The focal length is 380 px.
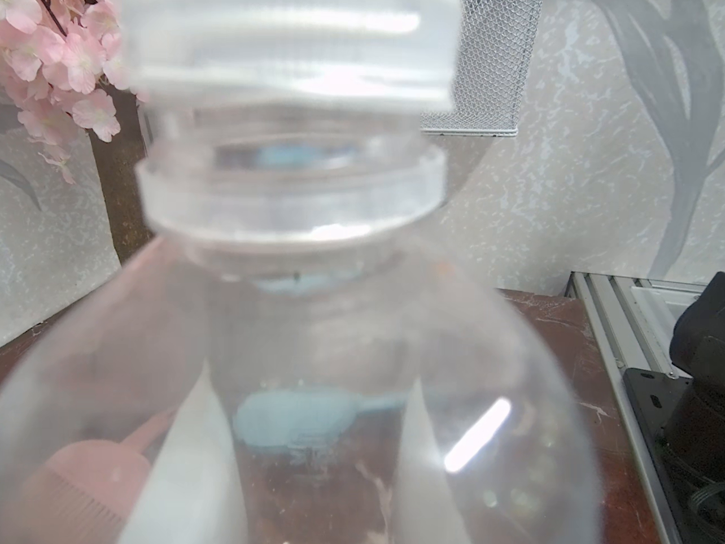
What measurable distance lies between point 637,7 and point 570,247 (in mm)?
272

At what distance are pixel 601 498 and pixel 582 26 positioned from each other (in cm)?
47.9

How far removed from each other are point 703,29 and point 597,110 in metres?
0.107

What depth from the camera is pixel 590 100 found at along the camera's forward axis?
53.2 cm

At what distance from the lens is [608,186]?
0.568 meters

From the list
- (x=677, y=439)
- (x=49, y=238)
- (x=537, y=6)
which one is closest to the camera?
(x=677, y=439)

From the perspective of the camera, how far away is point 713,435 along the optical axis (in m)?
0.303

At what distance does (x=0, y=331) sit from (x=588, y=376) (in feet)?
2.464

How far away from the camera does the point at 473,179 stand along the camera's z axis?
60.0 centimetres

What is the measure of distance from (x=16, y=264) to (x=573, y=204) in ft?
2.639

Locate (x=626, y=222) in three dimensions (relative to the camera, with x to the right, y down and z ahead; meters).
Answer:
(0.356, -0.061, 0.582)

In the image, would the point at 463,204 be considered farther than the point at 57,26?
Yes

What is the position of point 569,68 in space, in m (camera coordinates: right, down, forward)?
(0.249, -0.233, 0.523)

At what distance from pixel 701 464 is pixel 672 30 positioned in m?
0.433

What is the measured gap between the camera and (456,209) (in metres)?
0.625

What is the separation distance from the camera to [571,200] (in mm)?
584

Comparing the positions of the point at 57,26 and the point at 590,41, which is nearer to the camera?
the point at 57,26

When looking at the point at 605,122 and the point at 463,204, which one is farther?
the point at 463,204

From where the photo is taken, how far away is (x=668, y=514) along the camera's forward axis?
304 mm

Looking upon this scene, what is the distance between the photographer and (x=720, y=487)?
0.994ft

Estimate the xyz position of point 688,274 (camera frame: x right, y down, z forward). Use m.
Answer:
(0.444, 0.006, 0.594)

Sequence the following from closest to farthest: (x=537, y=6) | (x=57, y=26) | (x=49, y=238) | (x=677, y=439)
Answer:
(x=57, y=26) → (x=677, y=439) → (x=537, y=6) → (x=49, y=238)

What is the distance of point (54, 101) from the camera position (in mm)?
311
